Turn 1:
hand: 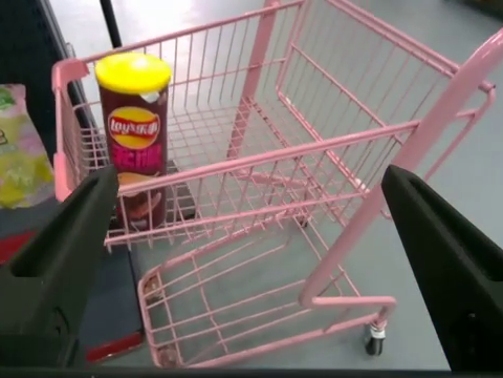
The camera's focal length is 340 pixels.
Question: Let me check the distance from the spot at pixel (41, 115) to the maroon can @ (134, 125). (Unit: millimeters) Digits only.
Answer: 526

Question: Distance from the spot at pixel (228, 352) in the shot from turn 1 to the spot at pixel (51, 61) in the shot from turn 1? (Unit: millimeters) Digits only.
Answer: 788

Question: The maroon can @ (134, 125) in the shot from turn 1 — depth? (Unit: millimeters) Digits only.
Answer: 316

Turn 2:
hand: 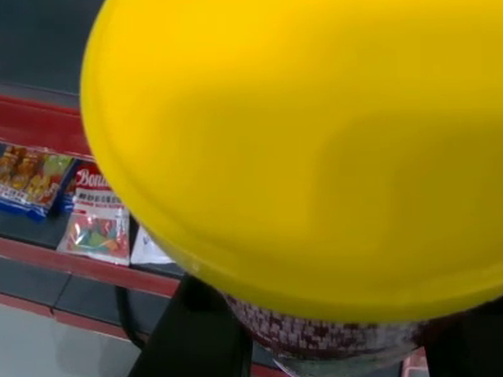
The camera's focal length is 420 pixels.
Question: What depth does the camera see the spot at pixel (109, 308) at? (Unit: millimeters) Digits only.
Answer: 1082

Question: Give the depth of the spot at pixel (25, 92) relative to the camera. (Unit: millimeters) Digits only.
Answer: 321

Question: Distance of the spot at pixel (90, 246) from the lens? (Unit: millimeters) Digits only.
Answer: 714

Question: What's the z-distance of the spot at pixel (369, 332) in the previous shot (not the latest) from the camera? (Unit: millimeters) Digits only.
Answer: 938

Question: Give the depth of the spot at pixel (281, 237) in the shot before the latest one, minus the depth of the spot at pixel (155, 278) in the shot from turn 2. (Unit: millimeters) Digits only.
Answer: 430

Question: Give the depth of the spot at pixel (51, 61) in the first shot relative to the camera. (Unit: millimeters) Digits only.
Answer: 642

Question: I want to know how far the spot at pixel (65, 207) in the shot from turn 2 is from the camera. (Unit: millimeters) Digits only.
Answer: 758

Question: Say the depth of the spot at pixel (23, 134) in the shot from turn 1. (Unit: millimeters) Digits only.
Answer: 503

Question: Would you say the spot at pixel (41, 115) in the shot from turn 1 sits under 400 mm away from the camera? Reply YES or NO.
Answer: NO.

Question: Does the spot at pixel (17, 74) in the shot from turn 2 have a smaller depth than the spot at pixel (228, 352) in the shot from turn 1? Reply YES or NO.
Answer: YES.

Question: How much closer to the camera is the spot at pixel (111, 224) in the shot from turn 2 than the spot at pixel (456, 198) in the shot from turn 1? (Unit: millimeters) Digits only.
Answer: 651

